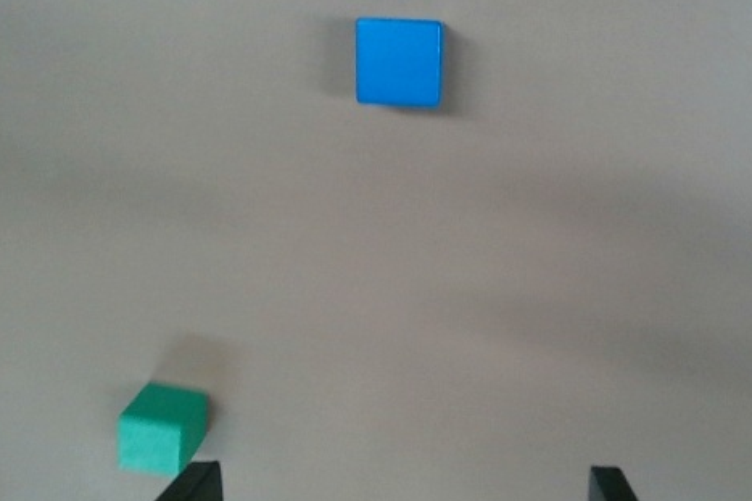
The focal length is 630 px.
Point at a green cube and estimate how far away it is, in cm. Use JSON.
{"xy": [163, 427], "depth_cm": 47.1}
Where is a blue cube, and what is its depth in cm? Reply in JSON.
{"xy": [401, 60], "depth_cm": 36.4}
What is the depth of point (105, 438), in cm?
52.2
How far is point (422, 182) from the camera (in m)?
0.436
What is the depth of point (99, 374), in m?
0.500
